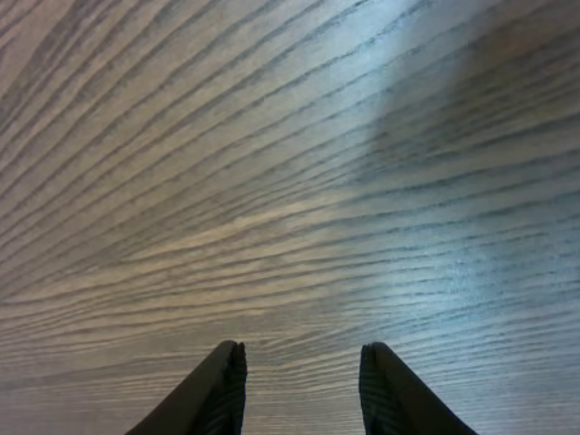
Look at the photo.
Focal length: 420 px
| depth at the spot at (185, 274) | 0.231 metres |
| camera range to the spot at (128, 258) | 0.240 metres |
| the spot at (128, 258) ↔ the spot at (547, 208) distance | 0.210 metres |
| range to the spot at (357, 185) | 0.171 metres |
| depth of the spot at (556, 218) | 0.151 metres |
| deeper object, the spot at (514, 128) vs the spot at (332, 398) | The spot at (332, 398) |
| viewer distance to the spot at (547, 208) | 0.150 metres |
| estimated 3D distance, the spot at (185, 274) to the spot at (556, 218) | 0.179 metres |
